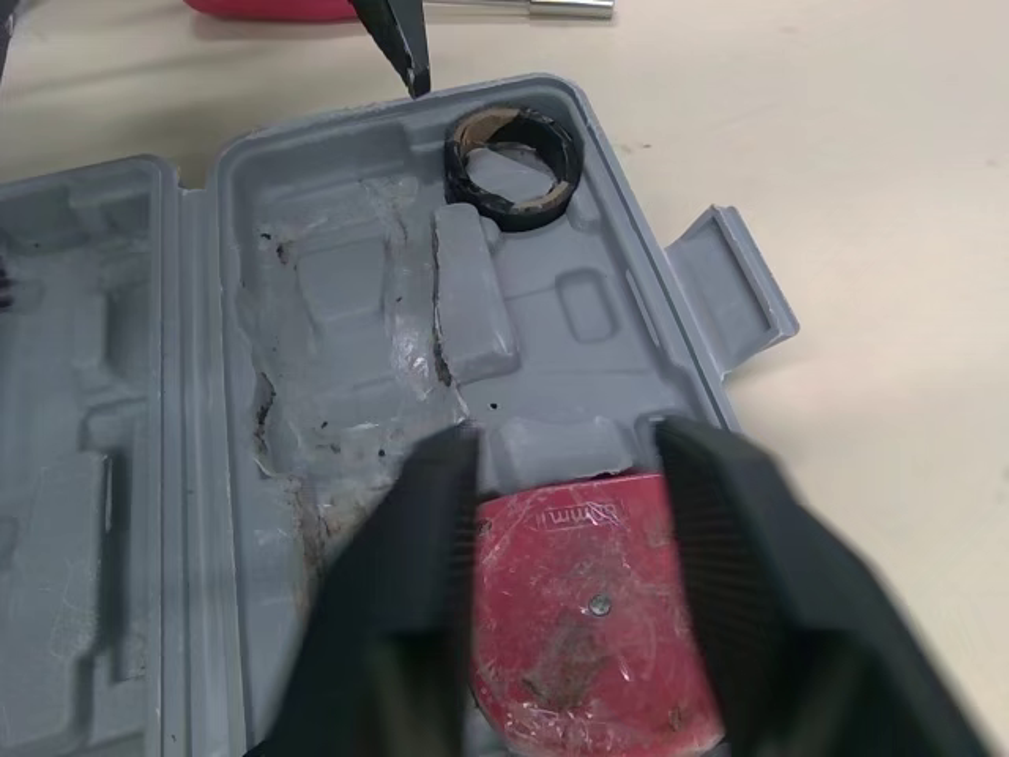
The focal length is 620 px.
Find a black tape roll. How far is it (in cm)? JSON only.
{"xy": [498, 125], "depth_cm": 19.6}
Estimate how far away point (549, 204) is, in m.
0.185
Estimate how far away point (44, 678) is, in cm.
12.9
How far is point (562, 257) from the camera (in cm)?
18.4
